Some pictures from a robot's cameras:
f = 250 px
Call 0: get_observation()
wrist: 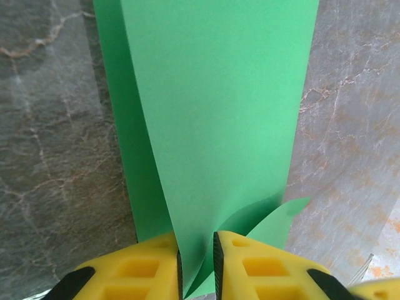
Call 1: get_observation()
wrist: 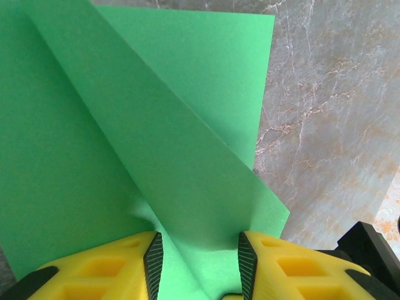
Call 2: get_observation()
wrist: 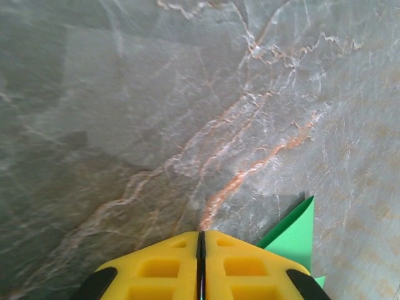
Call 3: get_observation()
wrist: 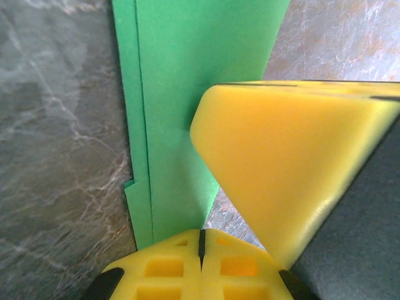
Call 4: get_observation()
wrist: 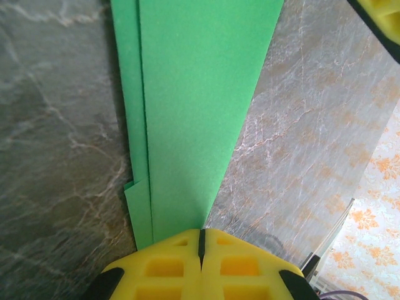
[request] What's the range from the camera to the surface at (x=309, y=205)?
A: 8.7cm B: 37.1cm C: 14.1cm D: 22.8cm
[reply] D: 22.8cm
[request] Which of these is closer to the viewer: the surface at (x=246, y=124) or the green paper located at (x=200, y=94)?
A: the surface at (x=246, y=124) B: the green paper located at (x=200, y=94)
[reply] B: the green paper located at (x=200, y=94)
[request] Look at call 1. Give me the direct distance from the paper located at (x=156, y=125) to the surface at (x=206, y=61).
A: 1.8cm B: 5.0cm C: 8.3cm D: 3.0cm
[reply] D: 3.0cm
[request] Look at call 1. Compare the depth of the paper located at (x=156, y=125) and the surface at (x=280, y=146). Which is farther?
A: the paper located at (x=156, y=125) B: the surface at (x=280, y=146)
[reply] B: the surface at (x=280, y=146)
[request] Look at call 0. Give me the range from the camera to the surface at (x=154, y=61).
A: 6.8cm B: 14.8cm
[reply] A: 6.8cm
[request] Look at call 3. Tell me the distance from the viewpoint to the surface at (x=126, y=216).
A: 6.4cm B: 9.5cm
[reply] A: 6.4cm
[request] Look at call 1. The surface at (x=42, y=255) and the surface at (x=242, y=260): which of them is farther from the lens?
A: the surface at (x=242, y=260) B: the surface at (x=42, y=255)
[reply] A: the surface at (x=242, y=260)
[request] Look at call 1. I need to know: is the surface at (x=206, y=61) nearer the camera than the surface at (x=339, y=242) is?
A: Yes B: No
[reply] A: Yes
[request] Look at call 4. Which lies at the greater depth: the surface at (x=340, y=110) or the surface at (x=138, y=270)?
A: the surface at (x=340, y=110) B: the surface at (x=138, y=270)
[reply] A: the surface at (x=340, y=110)
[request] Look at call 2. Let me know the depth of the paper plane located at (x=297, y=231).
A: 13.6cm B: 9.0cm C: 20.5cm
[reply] A: 13.6cm
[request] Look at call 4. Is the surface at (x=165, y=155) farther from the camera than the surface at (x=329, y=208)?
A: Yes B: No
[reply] B: No
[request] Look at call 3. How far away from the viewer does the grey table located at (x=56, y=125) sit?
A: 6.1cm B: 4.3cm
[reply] B: 4.3cm
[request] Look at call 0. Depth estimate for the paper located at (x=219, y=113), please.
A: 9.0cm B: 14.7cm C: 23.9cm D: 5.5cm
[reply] A: 9.0cm
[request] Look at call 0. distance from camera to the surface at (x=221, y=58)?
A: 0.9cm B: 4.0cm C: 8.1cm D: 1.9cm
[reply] C: 8.1cm
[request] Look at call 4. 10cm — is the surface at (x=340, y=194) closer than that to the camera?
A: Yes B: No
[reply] B: No
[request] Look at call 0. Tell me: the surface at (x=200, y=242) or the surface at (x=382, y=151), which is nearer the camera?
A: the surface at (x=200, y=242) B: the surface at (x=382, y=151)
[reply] A: the surface at (x=200, y=242)
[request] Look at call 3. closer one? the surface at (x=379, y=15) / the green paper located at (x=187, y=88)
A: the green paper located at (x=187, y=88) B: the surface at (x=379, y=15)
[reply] A: the green paper located at (x=187, y=88)
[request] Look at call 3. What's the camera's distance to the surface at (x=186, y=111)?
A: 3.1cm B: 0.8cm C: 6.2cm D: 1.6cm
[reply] C: 6.2cm
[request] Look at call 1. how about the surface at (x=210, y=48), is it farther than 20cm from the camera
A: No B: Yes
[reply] A: No
